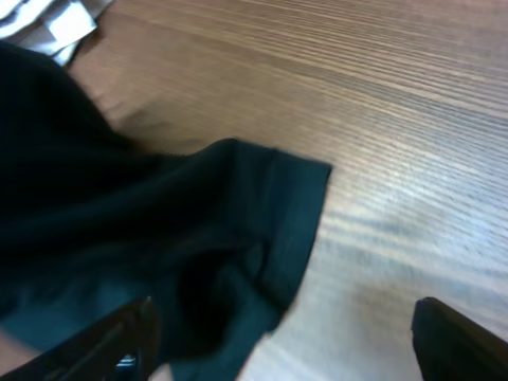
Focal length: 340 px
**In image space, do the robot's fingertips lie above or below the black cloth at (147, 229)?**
In the camera image, the robot's fingertips are below the black cloth at (147, 229).

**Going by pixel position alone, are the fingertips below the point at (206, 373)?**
No.

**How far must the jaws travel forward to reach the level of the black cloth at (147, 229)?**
Around 16.6 centimeters forward.

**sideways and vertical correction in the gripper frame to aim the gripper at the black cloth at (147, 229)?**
Shift 11.2 centimeters left and 7.3 centimeters down.

